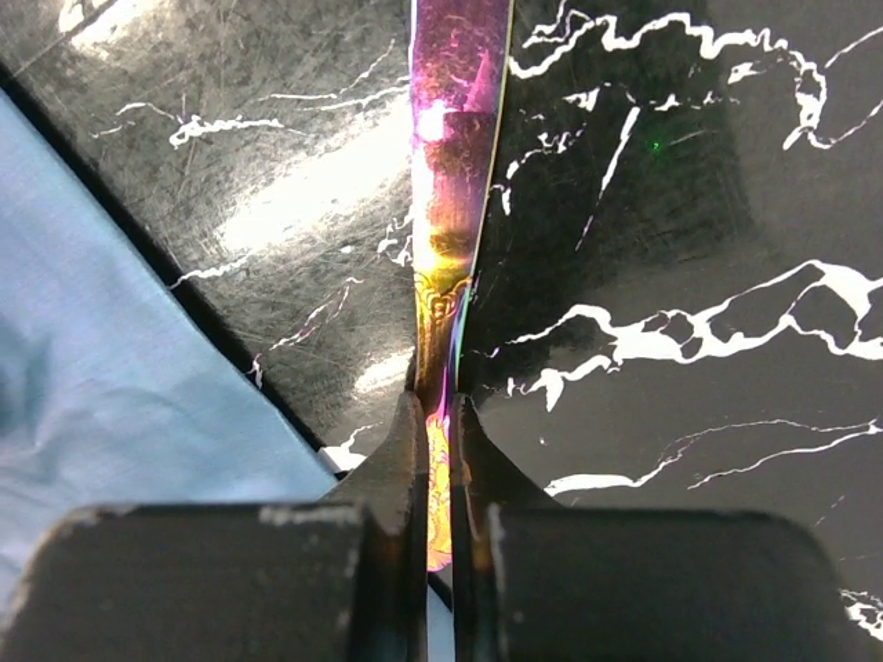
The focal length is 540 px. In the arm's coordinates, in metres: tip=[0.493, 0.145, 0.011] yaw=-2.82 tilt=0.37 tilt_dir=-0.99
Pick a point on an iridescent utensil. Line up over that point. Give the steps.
Iridescent utensil: at (461, 35)
Where the gripper would land: (441, 401)
Offset right in the picture: about 0.006 m
Offset up in the picture: about 0.090 m
Picture right, in the arm's axes = (cos(yaw), sin(yaw)) = (cos(-2.82), sin(-2.82)) = (-0.949, -0.316)
Picture up, in the arm's axes = (-sin(yaw), cos(yaw)) = (0.316, -0.949)
Move = offset right * picture right + offset up * picture up = 0.006 * (-0.949, -0.316) + 0.090 * (0.316, -0.949) = (0.023, -0.087) m
Target = tip + move = (0.493, 0.145) + (0.023, -0.087) = (0.516, 0.058) m
Distance to move = sqrt(0.023^2 + (-0.087)^2) = 0.090 m
Lined up before moving (within 0.02 m)? 0.090 >= 0.02, so no
